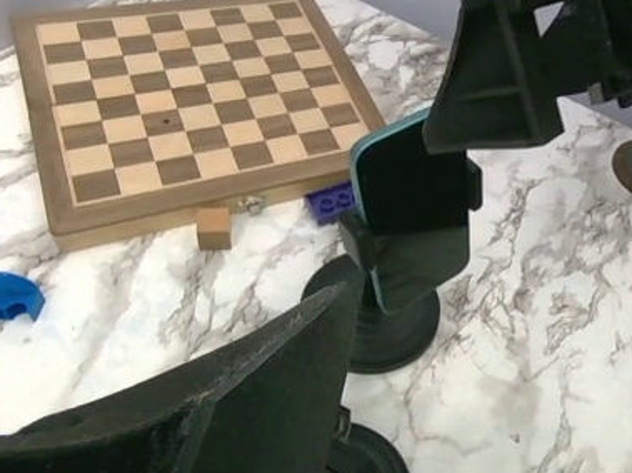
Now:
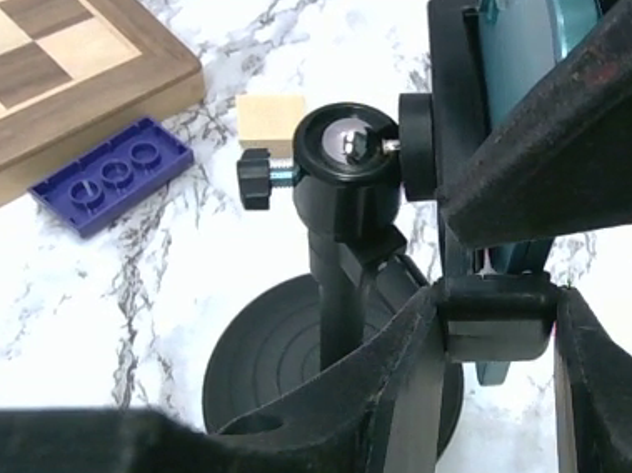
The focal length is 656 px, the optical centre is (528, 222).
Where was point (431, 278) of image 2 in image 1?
[484, 300]
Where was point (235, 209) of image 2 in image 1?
hidden
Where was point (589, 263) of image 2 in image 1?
[585, 324]
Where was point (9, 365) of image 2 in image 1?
[268, 271]
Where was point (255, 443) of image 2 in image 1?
on the gripper
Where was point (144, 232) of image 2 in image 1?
hidden
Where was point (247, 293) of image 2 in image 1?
hidden
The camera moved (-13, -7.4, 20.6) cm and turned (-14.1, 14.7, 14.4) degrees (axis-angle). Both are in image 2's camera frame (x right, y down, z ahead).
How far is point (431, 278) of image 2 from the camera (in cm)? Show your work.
In image 1: (484, 300)
Lens distortion: small
Without the rotation = (484, 300) rotated by (14.1, -14.7, -14.4) degrees = (311, 169)
Disparity in x = 311 - 431 = -120 px
Pixels from centre = 311 - 528 = -217 px
Depth = (focal length * move right - pixels from centre * move ahead) / disparity = (656 * (-13) - (-217) * 20.6) / (-120) = (-8528 - (-4470.2)) / (-120) = -4057.8 / (-120) = 33.8 cm
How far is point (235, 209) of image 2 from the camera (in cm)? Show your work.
In image 1: hidden, so can't triangulate
Estimated depth ≈ 33.1 cm
